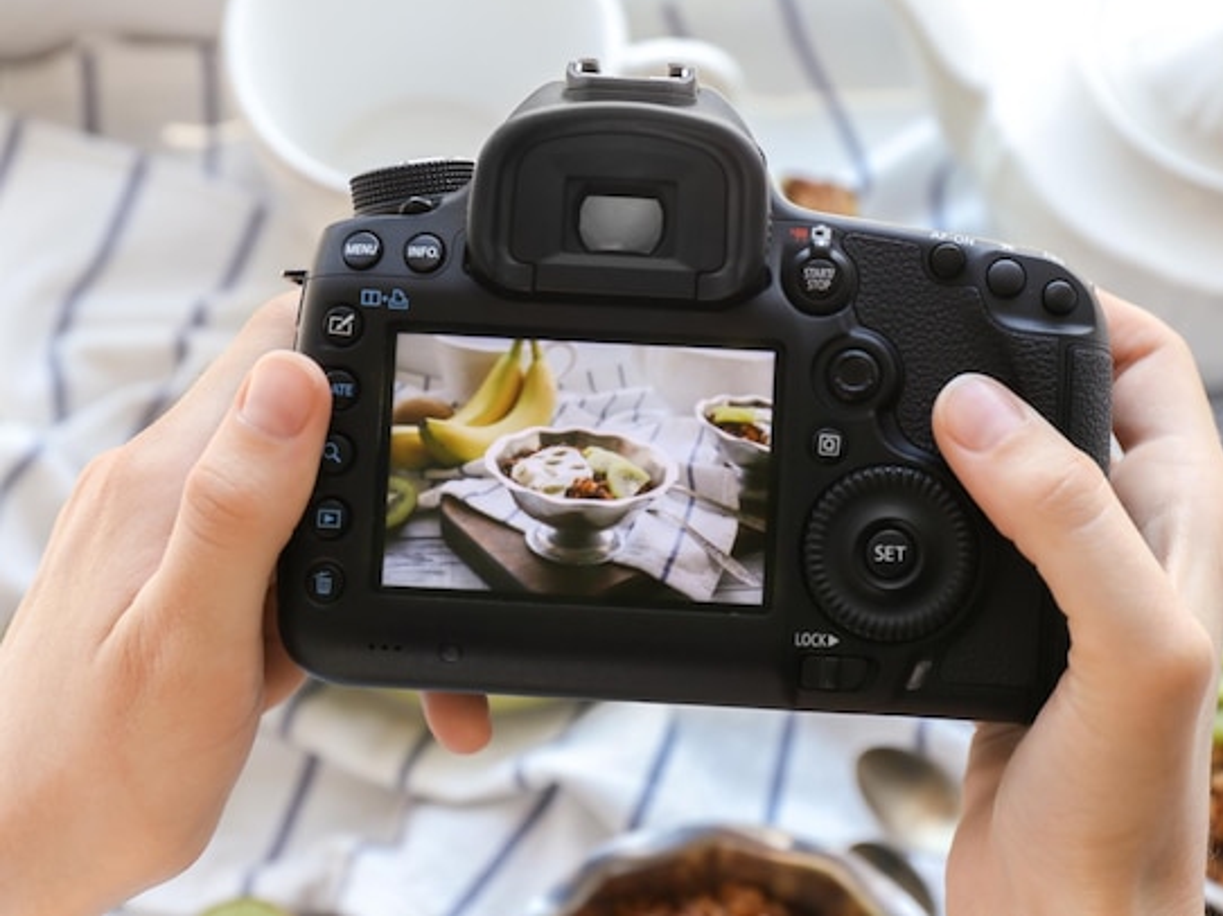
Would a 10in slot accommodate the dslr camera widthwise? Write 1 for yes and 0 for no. 1
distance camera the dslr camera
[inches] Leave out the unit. 20.4
